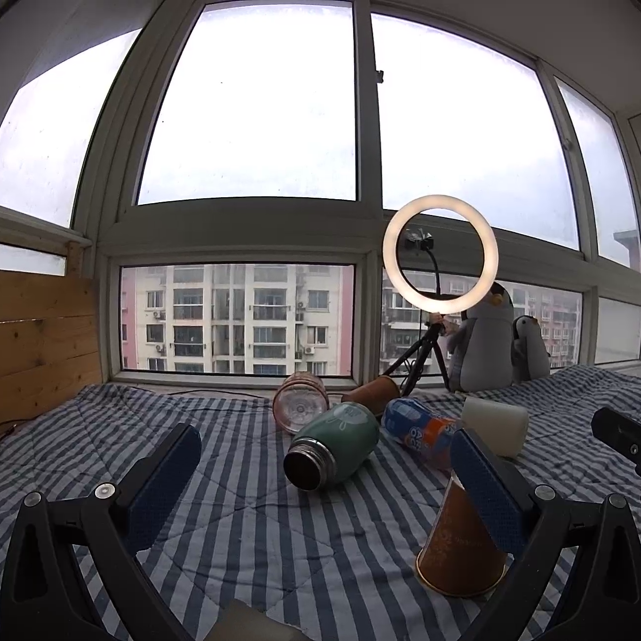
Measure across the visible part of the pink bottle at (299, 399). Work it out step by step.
True size ~ 8.9 cm
Edge pixels: (274, 418), (322, 383)
Size in pixels = sqrt((322 - 274)**2 + (418 - 383)**2) = 59 px
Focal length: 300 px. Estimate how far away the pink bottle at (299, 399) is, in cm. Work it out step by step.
Distance from the camera = focal length * true size / size in pixels = 300 * 8.9 / 59 = 45.3 cm
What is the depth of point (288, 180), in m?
0.68
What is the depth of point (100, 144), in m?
0.54
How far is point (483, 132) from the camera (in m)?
0.74
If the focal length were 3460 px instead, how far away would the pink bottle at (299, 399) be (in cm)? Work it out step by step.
Distance from the camera = focal length * true size / size in pixels = 3460 * 8.9 / 59 = 521.9 cm
